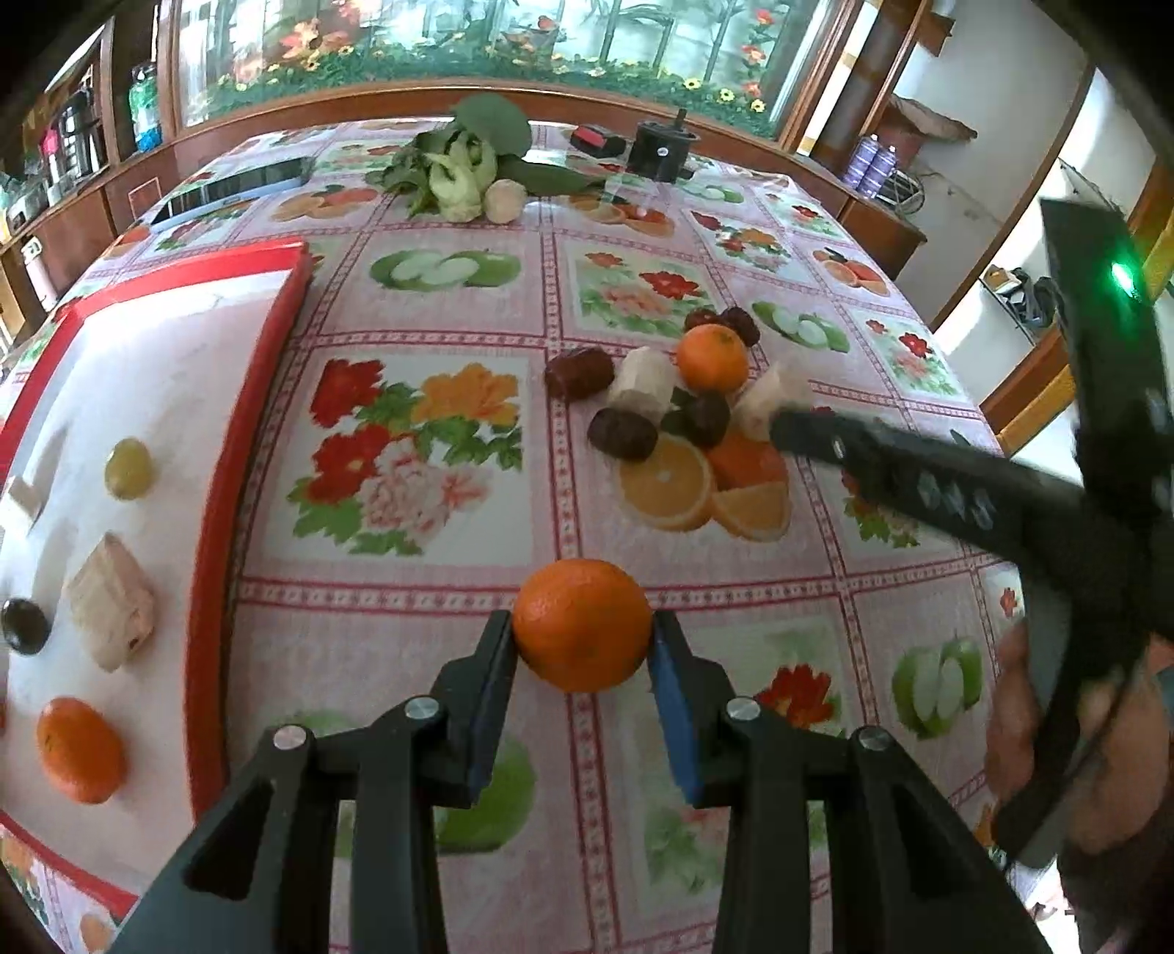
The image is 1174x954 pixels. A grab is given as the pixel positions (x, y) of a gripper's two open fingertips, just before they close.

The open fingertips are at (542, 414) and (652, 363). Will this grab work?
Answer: Yes

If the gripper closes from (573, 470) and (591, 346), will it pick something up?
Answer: Yes

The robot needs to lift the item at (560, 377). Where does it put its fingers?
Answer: [[517, 374], [683, 435]]

